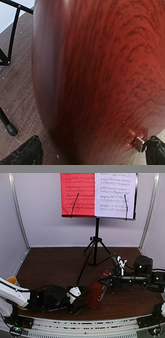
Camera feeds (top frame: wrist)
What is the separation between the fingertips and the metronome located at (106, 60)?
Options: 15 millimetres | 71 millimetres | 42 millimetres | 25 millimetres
71 millimetres
